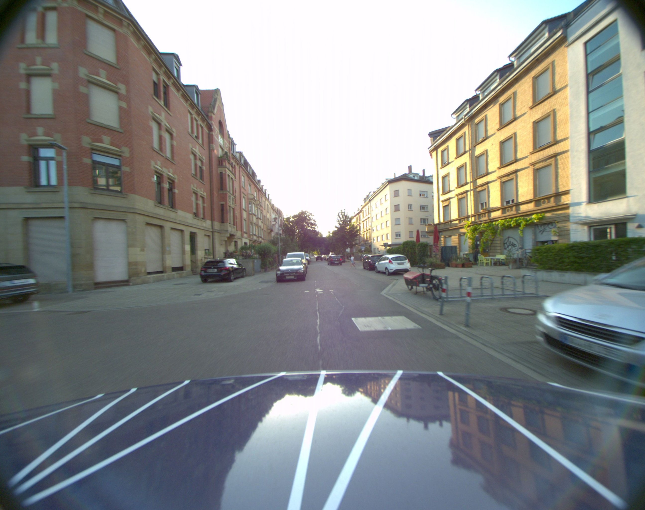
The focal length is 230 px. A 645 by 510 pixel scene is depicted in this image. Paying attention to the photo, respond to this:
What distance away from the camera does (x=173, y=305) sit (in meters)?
8.83

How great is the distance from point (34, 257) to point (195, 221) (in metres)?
9.68

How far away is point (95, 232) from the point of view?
475 inches

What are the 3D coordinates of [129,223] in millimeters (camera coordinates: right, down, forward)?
(-11110, -1934, 12960)

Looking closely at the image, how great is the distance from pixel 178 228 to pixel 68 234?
662cm

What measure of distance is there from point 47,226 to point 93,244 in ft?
7.04

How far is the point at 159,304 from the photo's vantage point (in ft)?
29.8

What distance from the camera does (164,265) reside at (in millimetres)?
15802

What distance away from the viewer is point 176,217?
17230mm

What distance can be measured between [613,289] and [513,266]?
13143 millimetres

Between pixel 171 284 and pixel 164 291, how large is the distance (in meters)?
2.82

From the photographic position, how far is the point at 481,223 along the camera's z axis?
2227cm

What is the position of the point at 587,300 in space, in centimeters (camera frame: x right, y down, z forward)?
(366, 60, 315)

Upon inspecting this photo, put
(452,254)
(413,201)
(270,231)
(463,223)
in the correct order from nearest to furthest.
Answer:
(452,254), (463,223), (413,201), (270,231)

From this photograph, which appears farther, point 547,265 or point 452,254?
point 452,254

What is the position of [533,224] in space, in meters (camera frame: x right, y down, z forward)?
(15.92, -2.51, 17.21)

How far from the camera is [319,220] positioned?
6579 cm

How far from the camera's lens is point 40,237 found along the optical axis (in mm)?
11524

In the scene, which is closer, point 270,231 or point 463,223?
point 463,223

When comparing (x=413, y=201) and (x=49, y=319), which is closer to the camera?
(x=49, y=319)

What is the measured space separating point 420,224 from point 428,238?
3617mm

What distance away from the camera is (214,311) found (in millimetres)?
7285

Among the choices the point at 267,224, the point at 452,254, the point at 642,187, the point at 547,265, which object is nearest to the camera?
the point at 547,265
